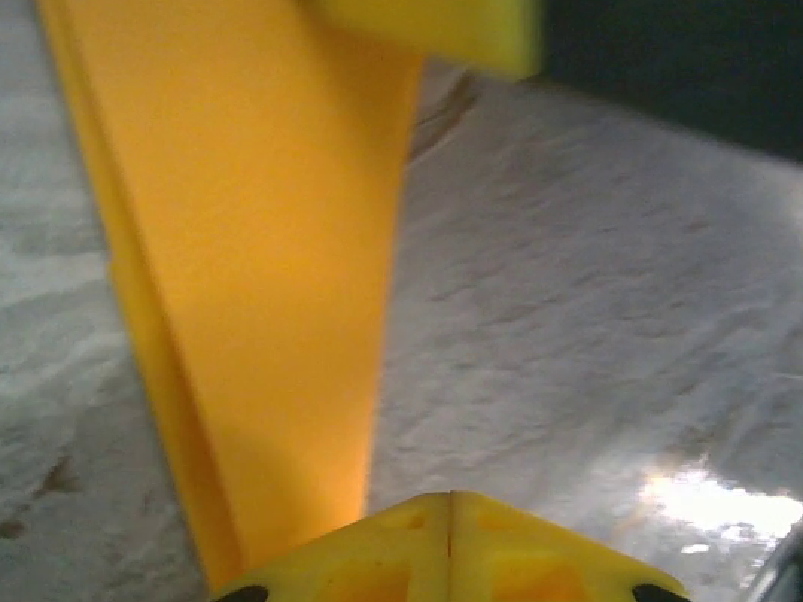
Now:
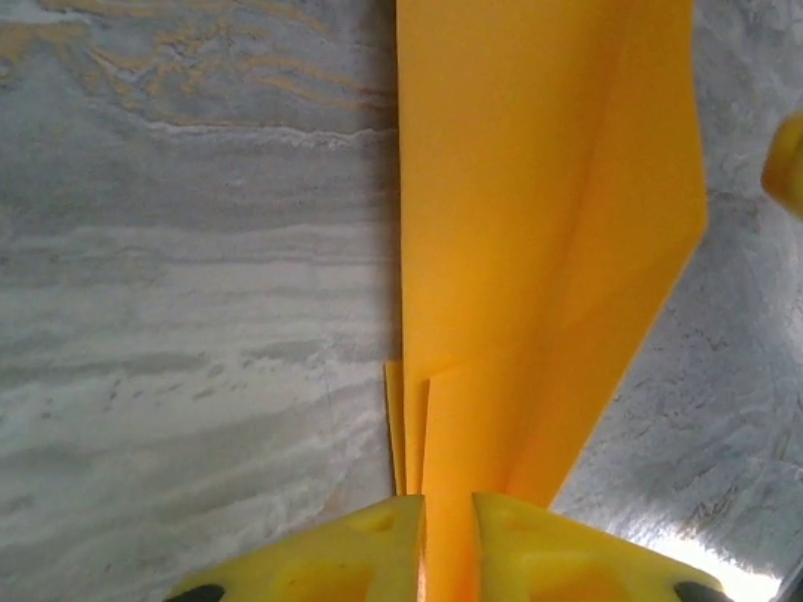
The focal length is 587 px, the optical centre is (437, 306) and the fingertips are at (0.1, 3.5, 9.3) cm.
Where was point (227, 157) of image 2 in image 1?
out of view
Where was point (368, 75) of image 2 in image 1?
out of view
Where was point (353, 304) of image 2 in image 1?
[27, 159]
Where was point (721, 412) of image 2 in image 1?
[707, 311]
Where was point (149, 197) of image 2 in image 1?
out of view
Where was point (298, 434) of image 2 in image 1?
out of view
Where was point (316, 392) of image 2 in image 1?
out of view
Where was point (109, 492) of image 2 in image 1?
out of view
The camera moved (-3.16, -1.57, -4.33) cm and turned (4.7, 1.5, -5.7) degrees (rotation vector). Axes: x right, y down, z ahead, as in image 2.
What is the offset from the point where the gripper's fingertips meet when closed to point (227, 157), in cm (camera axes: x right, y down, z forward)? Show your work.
In image 1: out of view, so can't triangulate
Estimated depth ≈ 9.1 cm
Right of the camera = (x - centre x) × depth / focal length = (227 - 437) × 9.1 / 587 = -3.3 cm
Down from the camera = (y - centre y) × depth / focal length = (157 - 306) × 9.1 / 587 = -2.3 cm
From the fingertips = (right, down, depth) - fingertips = (-3.3, -2.3, 9.1) - (0.1, 3.5, 9.3) = (-3.4, -5.8, -0.2) cm
If I closed now, would that point be between the fingertips? no
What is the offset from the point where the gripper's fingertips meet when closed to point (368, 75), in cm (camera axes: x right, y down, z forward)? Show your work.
In image 1: out of view, so can't triangulate
Estimated depth ≈ 10.5 cm
Right of the camera = (x - centre x) × depth / focal length = (368 - 437) × 10.5 / 587 = -1.2 cm
Down from the camera = (y - centre y) × depth / focal length = (75 - 306) × 10.5 / 587 = -4.1 cm
From the fingertips = (right, down, depth) - fingertips = (-1.2, -4.1, 10.5) - (0.1, 3.5, 9.3) = (-1.3, -7.6, 1.2) cm
If I closed now, would that point be between the fingertips? no
